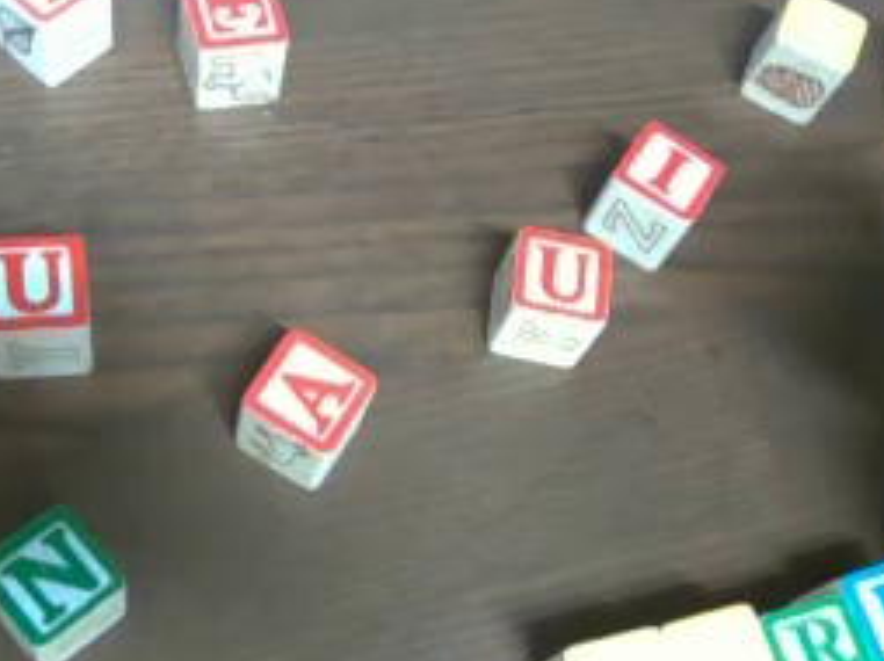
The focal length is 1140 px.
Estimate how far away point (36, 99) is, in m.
0.374
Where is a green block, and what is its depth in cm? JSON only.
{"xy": [50, 575], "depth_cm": 28.9}
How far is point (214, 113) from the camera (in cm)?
38.4
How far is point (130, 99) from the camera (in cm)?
38.0
